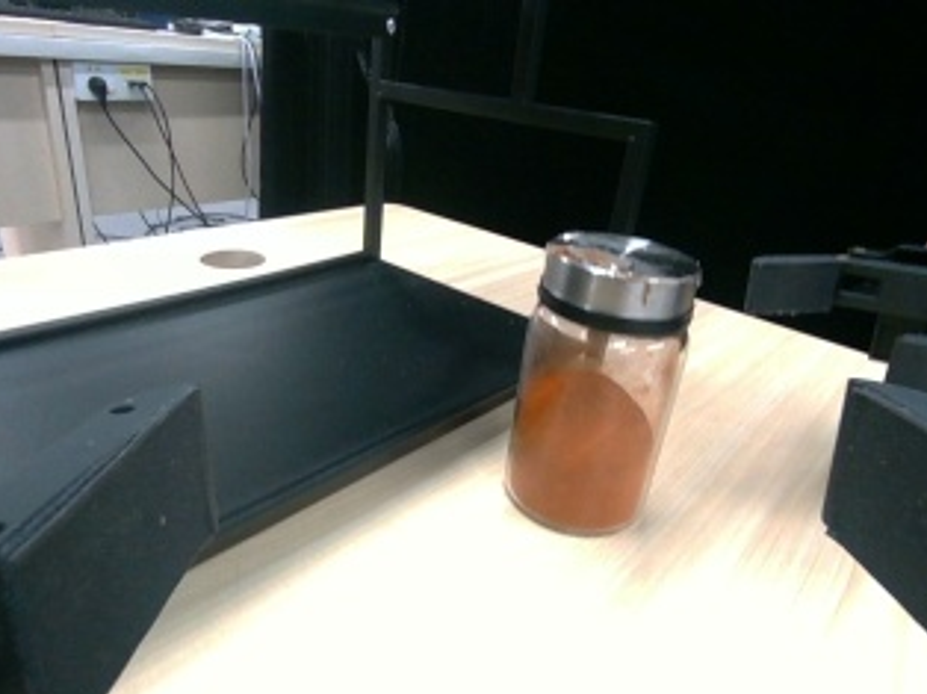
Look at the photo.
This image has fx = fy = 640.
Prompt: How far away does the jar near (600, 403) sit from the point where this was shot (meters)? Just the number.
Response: 0.225

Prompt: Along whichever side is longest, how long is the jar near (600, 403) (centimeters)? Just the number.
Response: 11.4

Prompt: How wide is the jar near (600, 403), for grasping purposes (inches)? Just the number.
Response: 2.3

